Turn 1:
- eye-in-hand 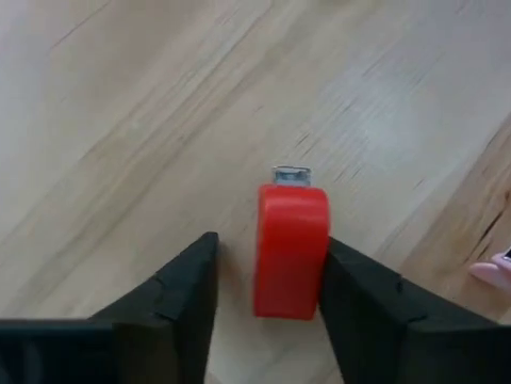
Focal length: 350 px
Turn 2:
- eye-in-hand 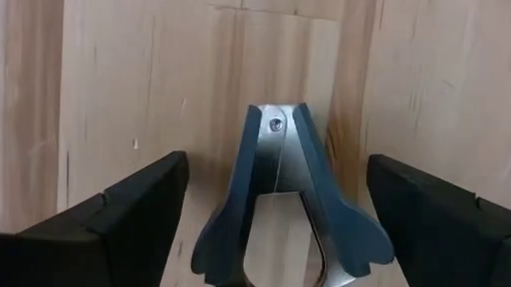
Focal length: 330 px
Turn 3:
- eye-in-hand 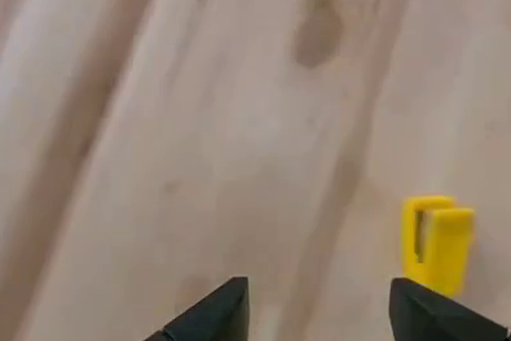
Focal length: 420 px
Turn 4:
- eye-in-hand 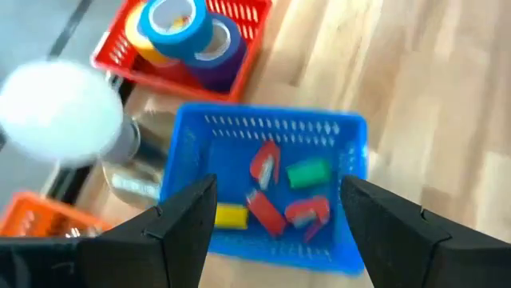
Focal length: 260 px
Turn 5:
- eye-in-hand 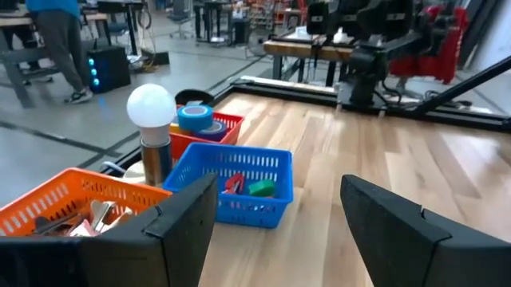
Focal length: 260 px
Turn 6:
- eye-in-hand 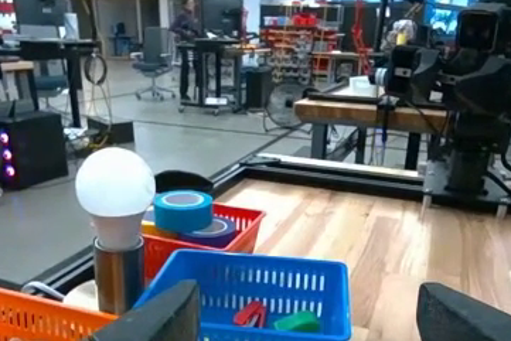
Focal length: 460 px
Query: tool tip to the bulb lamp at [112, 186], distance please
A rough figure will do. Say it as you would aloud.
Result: ten inches
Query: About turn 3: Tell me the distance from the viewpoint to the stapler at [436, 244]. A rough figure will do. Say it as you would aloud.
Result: six inches
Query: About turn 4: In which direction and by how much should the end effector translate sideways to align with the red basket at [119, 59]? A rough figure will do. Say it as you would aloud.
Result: six inches left
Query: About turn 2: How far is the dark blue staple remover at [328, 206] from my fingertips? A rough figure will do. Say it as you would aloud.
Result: one inch
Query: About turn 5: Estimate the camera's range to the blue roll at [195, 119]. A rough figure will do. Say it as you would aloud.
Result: seventeen inches
